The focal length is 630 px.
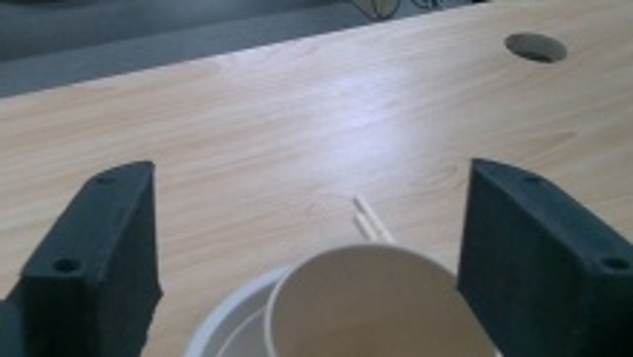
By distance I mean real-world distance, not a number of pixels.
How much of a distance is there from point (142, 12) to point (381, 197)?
1.595 meters

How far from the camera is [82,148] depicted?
1.271ft

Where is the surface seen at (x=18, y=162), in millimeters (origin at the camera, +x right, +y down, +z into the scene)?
(-185, -10, 371)

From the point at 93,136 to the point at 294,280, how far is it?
0.773 feet

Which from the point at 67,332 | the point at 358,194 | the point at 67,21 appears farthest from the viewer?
the point at 67,21

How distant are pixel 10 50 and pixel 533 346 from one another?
5.746 feet

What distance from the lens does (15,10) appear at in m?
1.747

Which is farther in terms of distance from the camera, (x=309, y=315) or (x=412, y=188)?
(x=412, y=188)

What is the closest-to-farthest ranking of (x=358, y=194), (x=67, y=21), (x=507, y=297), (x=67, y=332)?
(x=67, y=332), (x=507, y=297), (x=358, y=194), (x=67, y=21)

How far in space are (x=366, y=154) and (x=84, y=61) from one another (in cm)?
134.0

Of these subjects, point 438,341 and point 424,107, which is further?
point 424,107

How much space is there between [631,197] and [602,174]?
23mm

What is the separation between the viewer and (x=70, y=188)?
35.7 centimetres

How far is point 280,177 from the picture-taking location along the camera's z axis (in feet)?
1.257

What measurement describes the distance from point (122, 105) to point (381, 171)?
0.606 ft

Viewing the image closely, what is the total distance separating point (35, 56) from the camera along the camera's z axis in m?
1.562

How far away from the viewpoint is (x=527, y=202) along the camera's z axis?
9.0cm

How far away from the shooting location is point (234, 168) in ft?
1.266

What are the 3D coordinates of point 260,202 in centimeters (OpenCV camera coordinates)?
(-3.3, 1.4, 36.4)

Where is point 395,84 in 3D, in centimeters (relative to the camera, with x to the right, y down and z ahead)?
(5.8, -7.0, 47.6)

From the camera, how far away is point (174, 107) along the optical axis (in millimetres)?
430

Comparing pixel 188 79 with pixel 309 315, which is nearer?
pixel 309 315

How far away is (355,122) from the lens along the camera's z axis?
1.426ft
